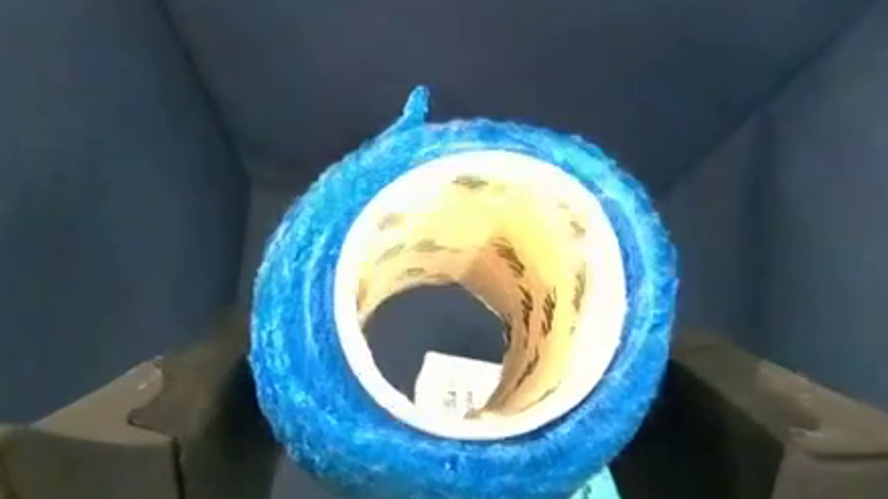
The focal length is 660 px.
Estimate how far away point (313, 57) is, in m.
0.232
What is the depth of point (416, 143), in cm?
7.4
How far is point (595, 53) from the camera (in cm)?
21.6
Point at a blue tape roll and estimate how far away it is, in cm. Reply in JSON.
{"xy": [412, 473], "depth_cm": 6.2}
